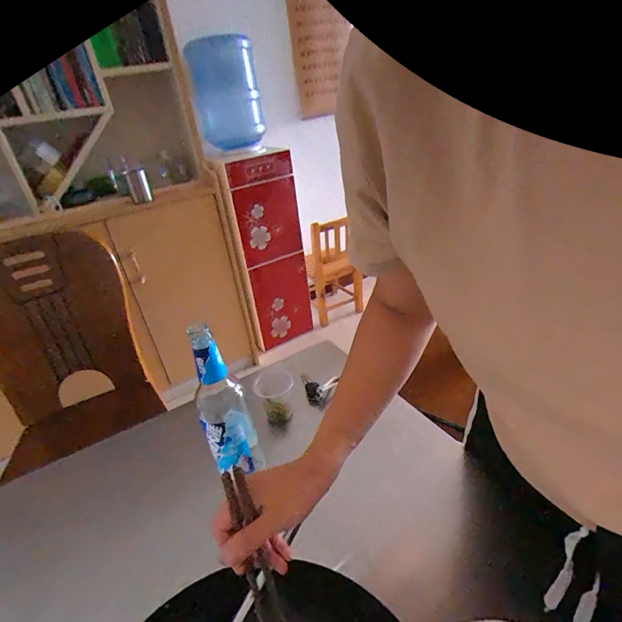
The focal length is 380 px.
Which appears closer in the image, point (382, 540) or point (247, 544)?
point (247, 544)

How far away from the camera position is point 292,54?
1.603m

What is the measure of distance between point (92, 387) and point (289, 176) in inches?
43.80

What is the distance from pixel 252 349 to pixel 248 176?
0.763 meters

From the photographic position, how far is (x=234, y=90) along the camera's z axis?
54.35 inches

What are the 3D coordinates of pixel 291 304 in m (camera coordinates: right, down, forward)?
(-0.095, -0.032, 1.854)

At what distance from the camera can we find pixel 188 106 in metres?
1.278

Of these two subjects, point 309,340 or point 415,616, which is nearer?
point 415,616

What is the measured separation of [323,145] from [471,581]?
1.743 m

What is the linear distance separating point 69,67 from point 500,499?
1.608 m

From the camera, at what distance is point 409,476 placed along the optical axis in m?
0.749

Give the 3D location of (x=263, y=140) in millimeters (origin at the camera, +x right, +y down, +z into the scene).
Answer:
(-197, -702, 1547)

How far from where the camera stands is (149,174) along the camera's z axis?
1.279 metres

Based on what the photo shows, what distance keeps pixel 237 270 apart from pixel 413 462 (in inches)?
40.92

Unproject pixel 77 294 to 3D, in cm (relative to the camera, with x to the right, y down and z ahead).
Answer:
(-53.6, -3.7, 86.4)

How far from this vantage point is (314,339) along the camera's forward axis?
6.571 feet

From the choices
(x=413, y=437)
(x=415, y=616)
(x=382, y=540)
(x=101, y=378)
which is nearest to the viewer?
(x=415, y=616)

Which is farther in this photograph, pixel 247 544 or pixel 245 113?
pixel 245 113

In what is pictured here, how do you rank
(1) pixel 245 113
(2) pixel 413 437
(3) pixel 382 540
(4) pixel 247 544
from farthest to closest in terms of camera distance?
(1) pixel 245 113, (2) pixel 413 437, (3) pixel 382 540, (4) pixel 247 544

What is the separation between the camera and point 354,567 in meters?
0.670

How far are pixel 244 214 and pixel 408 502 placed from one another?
3.889 ft

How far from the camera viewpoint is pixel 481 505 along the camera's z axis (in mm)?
516

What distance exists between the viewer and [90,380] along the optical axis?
3.388 feet
